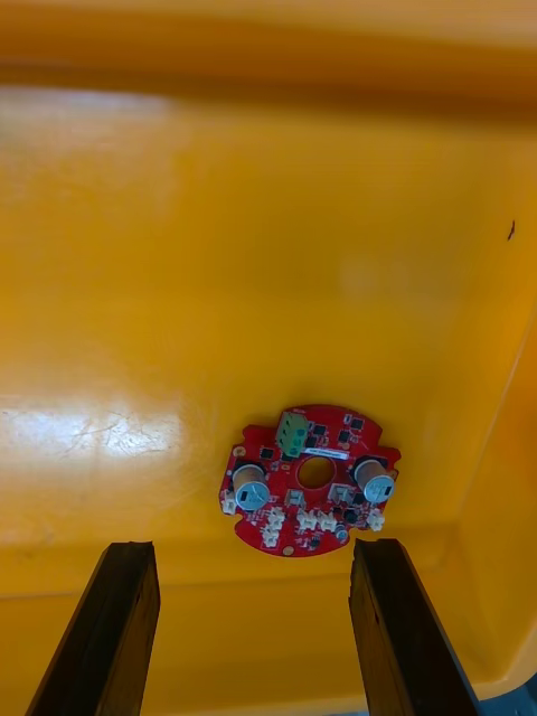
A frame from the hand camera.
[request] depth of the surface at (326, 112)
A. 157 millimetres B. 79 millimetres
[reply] A.
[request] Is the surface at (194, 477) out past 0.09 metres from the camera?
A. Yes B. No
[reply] A.
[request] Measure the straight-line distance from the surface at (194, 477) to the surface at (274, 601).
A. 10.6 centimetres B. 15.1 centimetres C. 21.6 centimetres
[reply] A.
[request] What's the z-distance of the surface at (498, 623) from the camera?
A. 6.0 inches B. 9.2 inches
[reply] B.
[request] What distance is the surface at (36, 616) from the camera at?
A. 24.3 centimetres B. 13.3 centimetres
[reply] A.
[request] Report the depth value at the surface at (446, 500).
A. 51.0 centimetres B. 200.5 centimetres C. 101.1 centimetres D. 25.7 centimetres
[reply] D.
